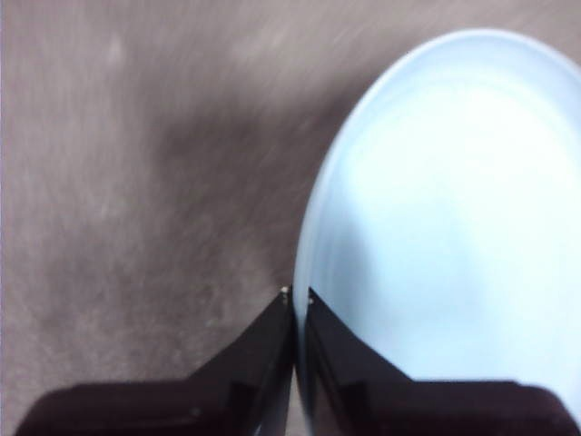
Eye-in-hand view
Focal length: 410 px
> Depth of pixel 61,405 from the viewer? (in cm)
Roughly 5.4cm from the viewpoint.
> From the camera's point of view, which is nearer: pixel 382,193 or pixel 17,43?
Looks like pixel 382,193.
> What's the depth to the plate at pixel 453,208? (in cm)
The plate at pixel 453,208 sits about 17.8cm away.
